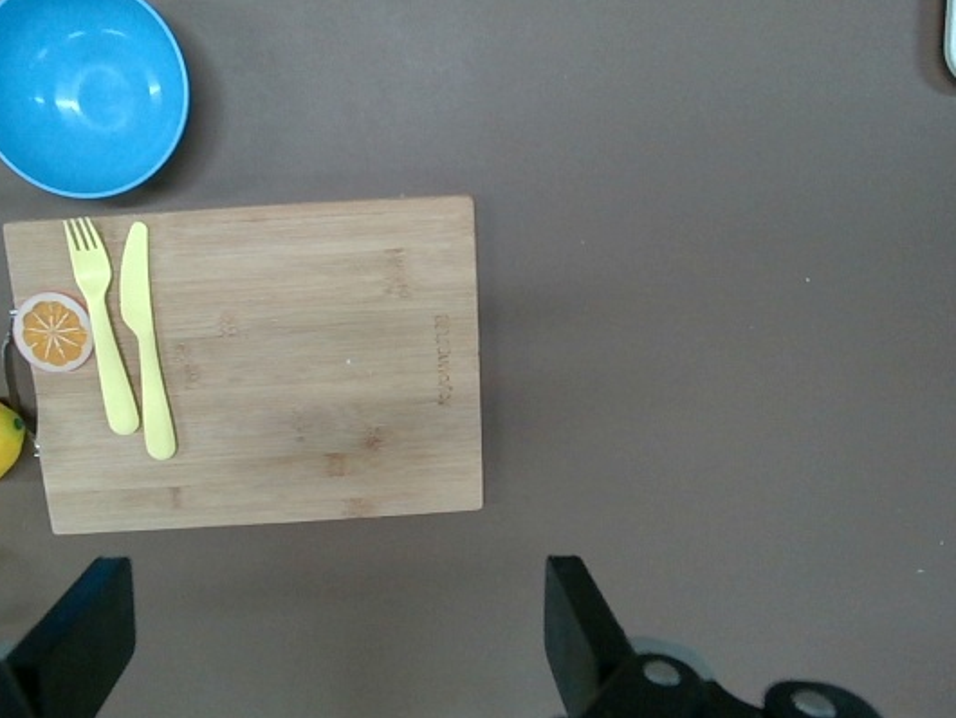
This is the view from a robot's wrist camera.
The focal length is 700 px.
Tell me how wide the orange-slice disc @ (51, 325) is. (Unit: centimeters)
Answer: 5.5 centimeters, roughly.
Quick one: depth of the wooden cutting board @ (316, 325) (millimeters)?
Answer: Looks like 504 millimeters.
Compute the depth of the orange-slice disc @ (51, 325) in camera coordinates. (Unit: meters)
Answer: I'd estimate 0.493 meters.
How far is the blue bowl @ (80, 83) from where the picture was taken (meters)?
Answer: Somewhere near 0.463 meters.
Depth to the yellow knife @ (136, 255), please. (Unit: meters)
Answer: Somewhere near 0.488 meters.
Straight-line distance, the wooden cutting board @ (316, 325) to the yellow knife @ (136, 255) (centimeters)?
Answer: Roughly 13.5 centimeters.
